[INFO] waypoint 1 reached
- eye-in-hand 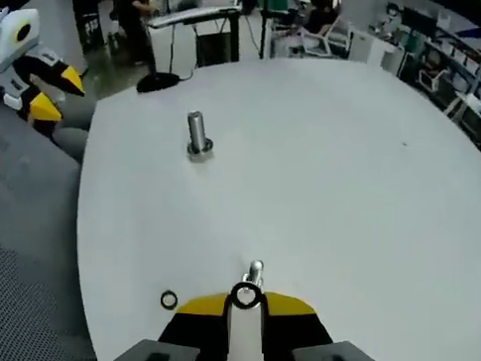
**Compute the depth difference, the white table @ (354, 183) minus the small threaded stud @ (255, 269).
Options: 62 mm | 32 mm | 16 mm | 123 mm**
123 mm

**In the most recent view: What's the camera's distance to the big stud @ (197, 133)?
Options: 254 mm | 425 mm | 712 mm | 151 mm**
254 mm

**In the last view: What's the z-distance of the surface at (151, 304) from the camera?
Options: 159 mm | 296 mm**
159 mm

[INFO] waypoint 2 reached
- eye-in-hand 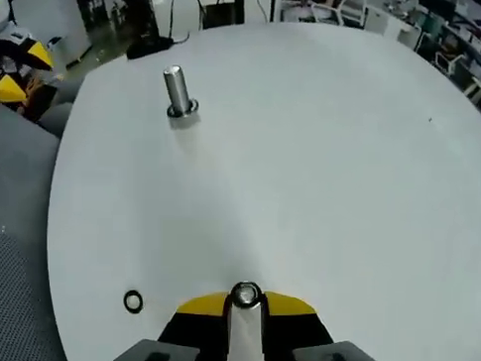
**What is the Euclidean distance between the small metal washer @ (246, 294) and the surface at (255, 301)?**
7 mm

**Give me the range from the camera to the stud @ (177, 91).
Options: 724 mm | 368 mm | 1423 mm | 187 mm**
187 mm

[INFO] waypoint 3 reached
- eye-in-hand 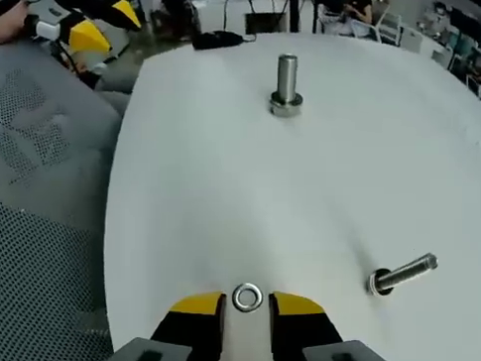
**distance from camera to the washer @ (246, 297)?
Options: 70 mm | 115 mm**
115 mm

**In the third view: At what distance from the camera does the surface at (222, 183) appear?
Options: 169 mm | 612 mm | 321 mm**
169 mm

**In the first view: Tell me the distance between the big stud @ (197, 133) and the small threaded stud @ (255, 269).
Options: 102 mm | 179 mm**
179 mm

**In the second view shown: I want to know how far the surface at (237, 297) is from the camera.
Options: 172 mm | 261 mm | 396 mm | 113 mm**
113 mm

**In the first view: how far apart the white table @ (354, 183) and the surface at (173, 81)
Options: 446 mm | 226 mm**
446 mm

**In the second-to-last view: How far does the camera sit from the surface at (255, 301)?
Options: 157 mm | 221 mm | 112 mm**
112 mm

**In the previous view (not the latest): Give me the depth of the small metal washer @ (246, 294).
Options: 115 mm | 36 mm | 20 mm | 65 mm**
115 mm

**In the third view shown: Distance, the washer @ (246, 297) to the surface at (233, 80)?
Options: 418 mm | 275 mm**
275 mm

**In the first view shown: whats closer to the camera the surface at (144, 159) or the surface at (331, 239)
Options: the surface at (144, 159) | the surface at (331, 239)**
the surface at (331, 239)

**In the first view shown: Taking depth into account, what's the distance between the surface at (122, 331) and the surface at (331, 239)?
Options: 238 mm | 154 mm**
238 mm

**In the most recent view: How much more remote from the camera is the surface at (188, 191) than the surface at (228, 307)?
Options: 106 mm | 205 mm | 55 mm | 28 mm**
55 mm

